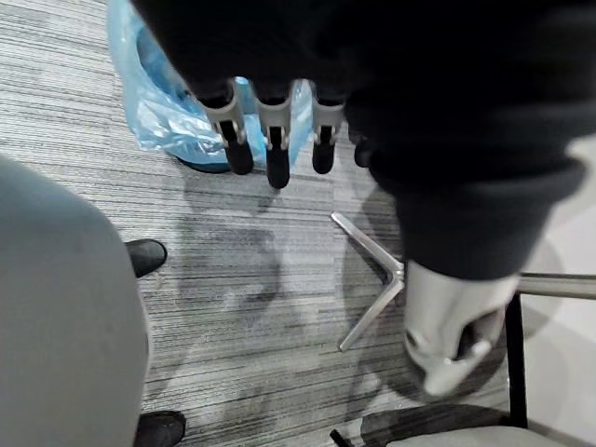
(1) Quick one: depth of the surface at x=215, y=405 (inches)? Tell me briefly.
Solution: Its depth is about 20.6 in.
(2) Check if the surface at x=229, y=25 is closer to camera than the surface at x=214, y=303. (yes/no)
Solution: Yes
(3) Camera distance of the surface at x=154, y=162 (inches)? Tell me briefly.
Solution: Roughly 20.6 in.
